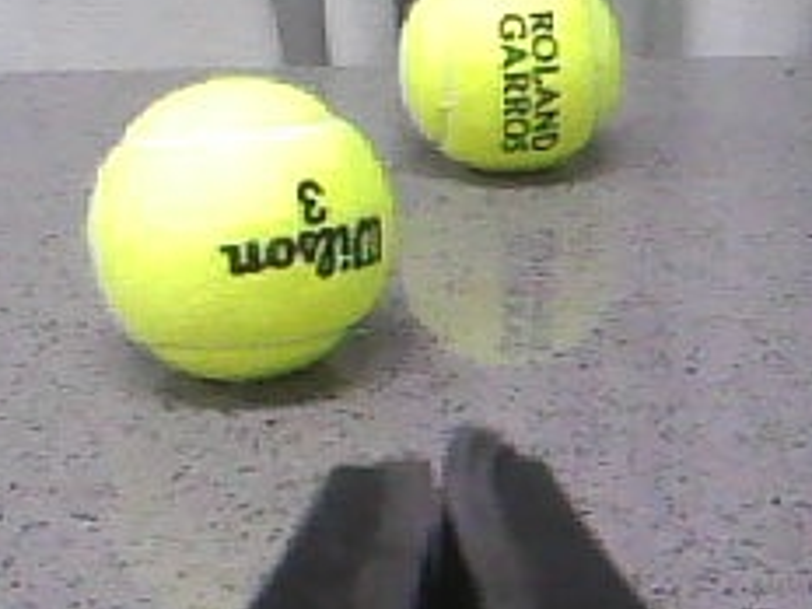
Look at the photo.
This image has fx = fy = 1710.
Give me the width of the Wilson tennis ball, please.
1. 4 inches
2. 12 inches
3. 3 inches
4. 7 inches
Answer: 3. 3 inches
